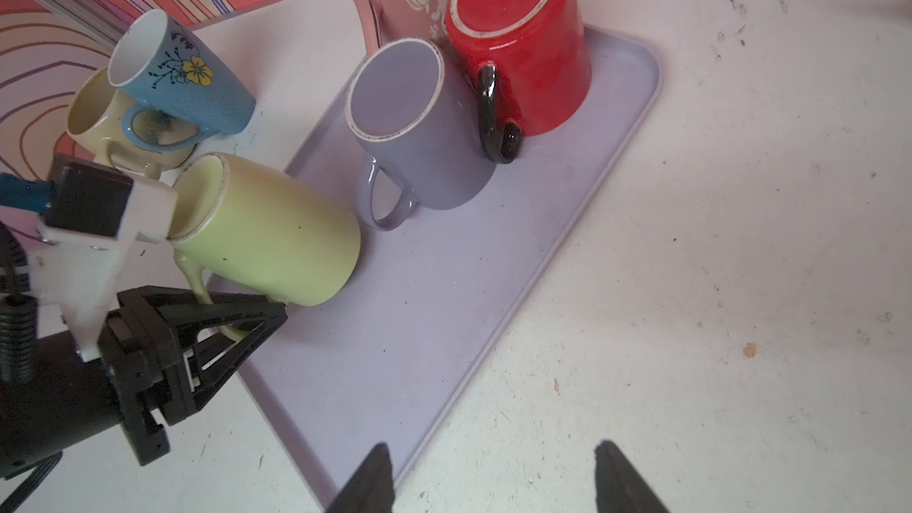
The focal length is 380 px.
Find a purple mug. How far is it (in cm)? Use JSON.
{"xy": [425, 128], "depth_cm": 22.8}
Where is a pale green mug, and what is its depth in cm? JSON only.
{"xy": [273, 227], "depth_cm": 25.2}
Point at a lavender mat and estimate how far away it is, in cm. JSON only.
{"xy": [494, 262], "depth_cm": 27.5}
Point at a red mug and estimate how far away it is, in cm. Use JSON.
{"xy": [518, 41], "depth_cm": 21.9}
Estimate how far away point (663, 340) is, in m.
0.225
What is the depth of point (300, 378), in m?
0.307
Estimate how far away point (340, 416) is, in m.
0.284
